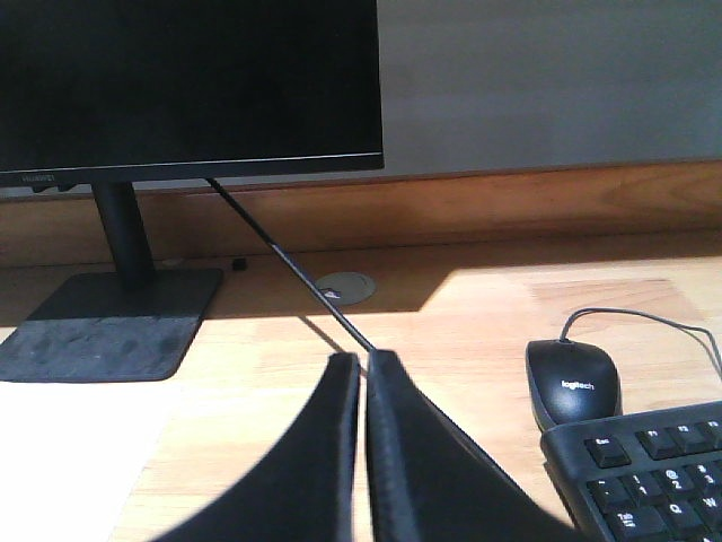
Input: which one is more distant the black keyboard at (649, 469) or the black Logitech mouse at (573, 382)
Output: The black Logitech mouse
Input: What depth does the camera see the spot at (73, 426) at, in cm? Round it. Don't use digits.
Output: Forty-two centimetres
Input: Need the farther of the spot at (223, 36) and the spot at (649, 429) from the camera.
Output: The spot at (223, 36)
